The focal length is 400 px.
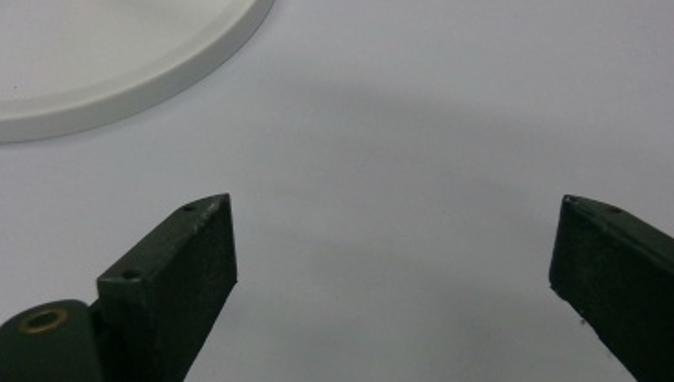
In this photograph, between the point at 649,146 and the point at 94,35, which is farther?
the point at 94,35

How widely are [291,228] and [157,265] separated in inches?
2.80

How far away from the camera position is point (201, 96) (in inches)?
6.46

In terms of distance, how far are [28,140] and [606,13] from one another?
10.30 inches

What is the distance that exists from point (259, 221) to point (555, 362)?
3.98 inches

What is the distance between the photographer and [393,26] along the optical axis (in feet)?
0.607

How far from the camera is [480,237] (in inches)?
5.21

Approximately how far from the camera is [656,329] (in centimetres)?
6.5

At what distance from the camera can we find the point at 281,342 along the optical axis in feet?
0.385

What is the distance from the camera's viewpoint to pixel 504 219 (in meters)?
0.136

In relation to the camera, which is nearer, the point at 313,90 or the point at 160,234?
the point at 160,234

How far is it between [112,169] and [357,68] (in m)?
0.103

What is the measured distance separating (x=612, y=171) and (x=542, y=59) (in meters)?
0.061

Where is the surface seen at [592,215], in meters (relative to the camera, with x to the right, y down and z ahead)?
(0.053, 0.005, 0.080)

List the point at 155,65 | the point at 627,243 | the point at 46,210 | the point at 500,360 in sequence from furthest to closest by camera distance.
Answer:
the point at 155,65 → the point at 46,210 → the point at 500,360 → the point at 627,243

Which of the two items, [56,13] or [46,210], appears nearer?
[46,210]

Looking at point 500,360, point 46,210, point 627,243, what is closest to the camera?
point 627,243

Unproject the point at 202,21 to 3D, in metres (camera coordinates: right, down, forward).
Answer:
(-0.058, -0.073, 0.175)

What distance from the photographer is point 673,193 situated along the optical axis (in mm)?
140

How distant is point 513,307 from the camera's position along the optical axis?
0.121 meters

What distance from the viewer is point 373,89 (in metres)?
0.166

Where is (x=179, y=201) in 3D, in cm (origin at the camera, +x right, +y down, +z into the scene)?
(-5.4, 0.3, 14.1)

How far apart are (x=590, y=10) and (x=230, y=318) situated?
21.6 cm
